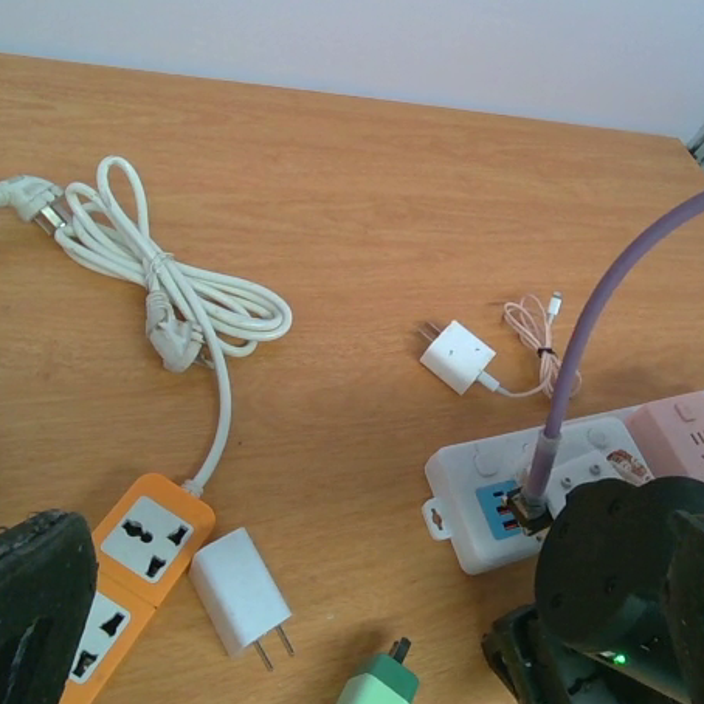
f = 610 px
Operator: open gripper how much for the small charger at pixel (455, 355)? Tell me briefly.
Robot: 4.3 centimeters, roughly.
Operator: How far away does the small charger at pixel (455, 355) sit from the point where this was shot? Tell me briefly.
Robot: 45.1 centimeters or so.
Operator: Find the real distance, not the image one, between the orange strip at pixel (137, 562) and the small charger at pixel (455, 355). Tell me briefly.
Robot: Straight line: 25.3 centimeters.
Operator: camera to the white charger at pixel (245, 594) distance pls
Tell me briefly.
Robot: Somewhere near 29.2 centimeters.
